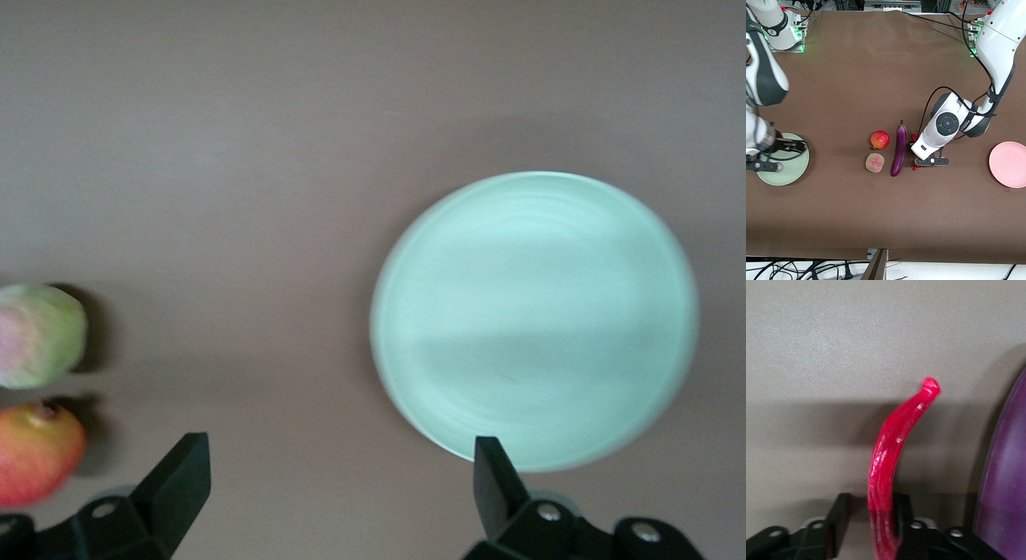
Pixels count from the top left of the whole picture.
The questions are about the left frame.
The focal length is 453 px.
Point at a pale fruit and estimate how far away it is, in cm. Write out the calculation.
Location: (38, 335)
Edge pixels: (44, 285), (44, 386)
Size in pixels = 386 - 285 = 101 px
Real size ≈ 7.5 cm
Depth = focal length * real size / size in pixels = 453 * 7.5 / 101 = 33.6 cm
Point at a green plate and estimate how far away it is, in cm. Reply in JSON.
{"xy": [537, 314], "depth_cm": 34.3}
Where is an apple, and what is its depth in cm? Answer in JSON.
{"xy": [35, 450], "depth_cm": 34.1}
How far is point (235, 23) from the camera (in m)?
0.328
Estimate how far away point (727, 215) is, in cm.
32.7
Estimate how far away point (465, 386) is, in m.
0.354
